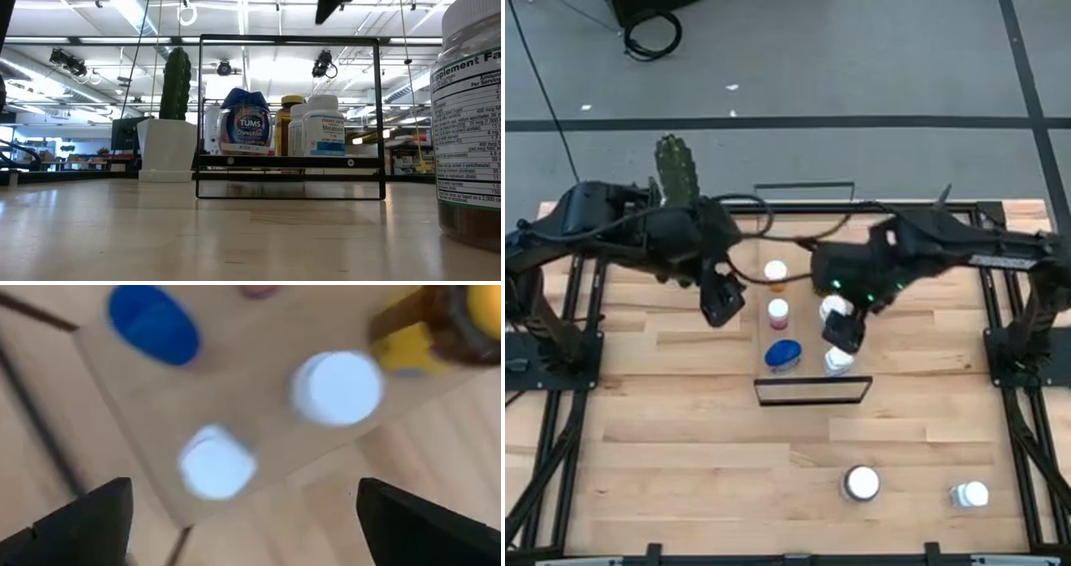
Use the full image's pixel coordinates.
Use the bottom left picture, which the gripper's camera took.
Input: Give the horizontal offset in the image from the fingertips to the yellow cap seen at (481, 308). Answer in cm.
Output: right 12.2 cm
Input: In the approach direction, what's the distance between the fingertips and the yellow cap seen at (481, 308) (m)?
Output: 0.104 m
